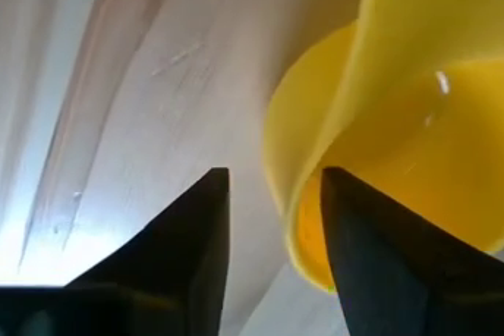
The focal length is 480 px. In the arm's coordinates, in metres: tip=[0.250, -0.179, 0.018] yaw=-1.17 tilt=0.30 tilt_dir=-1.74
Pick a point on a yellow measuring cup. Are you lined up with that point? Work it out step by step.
Yellow measuring cup: pixel (425, 150)
Spot straight below the gripper: (245, 124)
Offset right in the picture ≈ 0.052 m
Offset up in the picture ≈ -0.010 m
Picture right, in the arm's axes = (cos(yaw), sin(yaw)) = (cos(-1.17), sin(-1.17)) = (0.390, -0.921)
Picture up, in the arm's axes = (-sin(yaw), cos(yaw)) = (0.921, 0.390)
Move = offset right · picture right + offset up · picture up = 0.052 · (0.390, -0.921) + (-0.010) · (0.921, 0.390) = (0.011, -0.052) m
Target = tip + move = (0.250, -0.179) + (0.011, -0.052) = (0.261, -0.231) m
Length of the move = √(0.011² + (-0.052)²) = 0.053 m
Lined up (within 0.02 m)? 0.053 ≥ 0.02, so no
